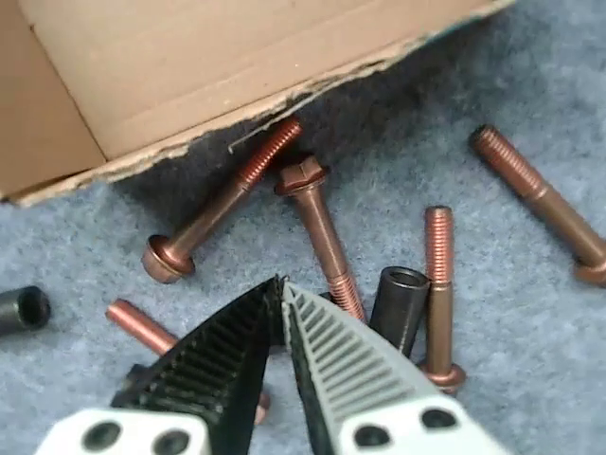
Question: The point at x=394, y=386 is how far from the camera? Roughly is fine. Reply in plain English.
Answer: That's 9 cm.

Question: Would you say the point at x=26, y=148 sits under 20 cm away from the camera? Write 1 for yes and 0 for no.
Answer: 1

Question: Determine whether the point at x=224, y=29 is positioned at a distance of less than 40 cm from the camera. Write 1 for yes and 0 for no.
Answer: 1

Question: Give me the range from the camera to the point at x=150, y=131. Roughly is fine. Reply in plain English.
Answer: Approximately 15 cm.

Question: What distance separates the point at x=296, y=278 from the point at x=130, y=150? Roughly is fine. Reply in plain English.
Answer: It comes to 8 cm.

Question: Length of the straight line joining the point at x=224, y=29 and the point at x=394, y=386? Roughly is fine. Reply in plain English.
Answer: About 12 cm apart.

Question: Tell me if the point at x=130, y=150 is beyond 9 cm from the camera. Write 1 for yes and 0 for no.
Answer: 1

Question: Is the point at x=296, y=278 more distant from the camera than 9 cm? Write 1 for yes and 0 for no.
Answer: 1

